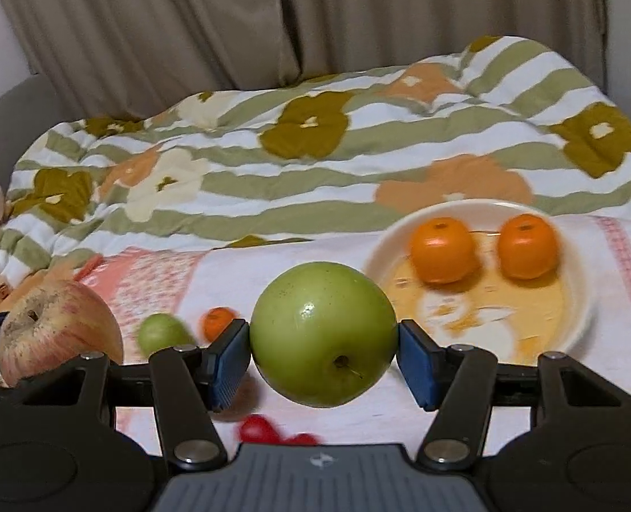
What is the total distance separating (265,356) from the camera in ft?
0.418

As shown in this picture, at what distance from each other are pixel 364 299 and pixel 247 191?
0.837m

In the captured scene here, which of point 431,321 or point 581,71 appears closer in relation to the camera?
point 431,321

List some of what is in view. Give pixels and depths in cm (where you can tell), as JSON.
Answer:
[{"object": "plate", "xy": [579, 327], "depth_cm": 26.2}, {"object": "bed", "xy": [428, 151], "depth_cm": 82.7}, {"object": "small orange", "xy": [219, 321]}, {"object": "white cloth", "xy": [627, 286], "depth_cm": 30.4}, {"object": "green apple", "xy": [323, 342], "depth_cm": 12.0}, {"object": "little green fruit", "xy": [163, 332], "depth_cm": 36.4}]

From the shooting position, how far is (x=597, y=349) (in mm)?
277

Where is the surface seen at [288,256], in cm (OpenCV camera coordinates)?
(-2.9, 0.1, 46.0)

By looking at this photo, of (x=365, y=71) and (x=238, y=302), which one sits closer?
(x=238, y=302)

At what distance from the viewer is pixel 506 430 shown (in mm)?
259

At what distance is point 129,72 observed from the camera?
1.456 meters

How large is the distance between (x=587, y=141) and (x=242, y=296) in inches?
29.80

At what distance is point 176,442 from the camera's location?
2.44 inches

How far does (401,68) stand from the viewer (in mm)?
1270

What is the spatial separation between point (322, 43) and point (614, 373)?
4.201 ft

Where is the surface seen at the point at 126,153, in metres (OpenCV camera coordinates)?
(-0.635, -0.338, 1.302)

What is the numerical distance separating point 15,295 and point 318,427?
0.910 metres

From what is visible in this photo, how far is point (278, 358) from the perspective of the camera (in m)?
0.124

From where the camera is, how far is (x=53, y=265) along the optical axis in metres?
0.954

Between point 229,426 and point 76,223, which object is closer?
point 229,426
